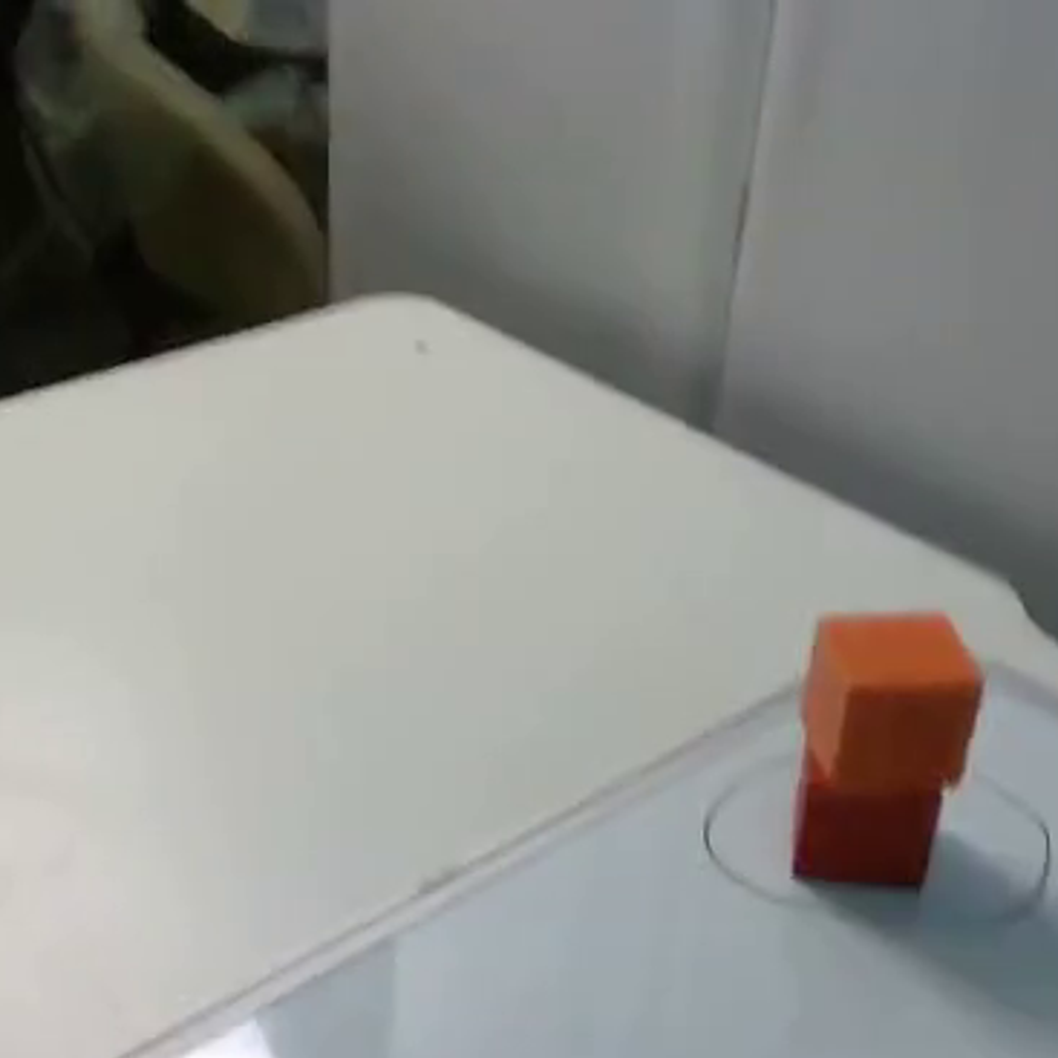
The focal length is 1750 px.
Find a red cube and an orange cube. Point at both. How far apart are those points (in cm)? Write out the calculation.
Red cube: pixel (866, 828), depth ≈ 65.7 cm
Orange cube: pixel (889, 693), depth ≈ 61.6 cm
Gap in the image plane ≈ 5.0 cm
Depth gap = 65.7 - 61.6 = 4.1 cm
Total distance = √(gap in the image plane² + depth gap²) = √(5.0² + 4.1²) = 6.5 cm
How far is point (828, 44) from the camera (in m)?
0.904
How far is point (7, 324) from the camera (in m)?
2.979
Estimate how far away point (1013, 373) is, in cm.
89.4
